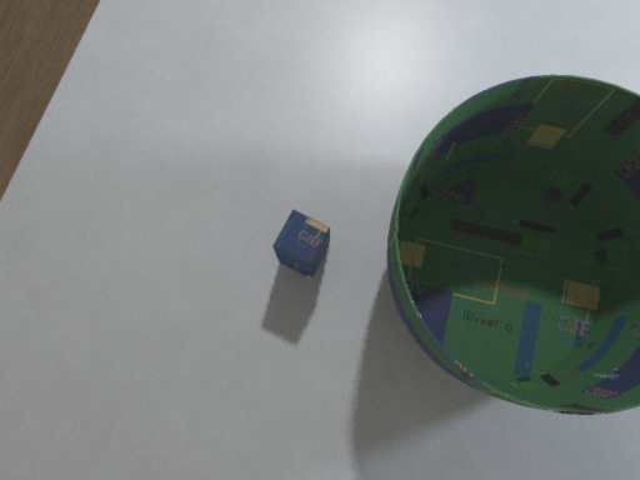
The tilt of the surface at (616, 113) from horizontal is 89 degrees.
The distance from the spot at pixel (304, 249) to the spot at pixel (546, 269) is 26.3cm.
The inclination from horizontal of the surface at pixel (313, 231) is 0 degrees.
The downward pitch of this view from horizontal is 78 degrees.
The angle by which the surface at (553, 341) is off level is 0 degrees.
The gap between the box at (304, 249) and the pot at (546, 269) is 5.3cm.
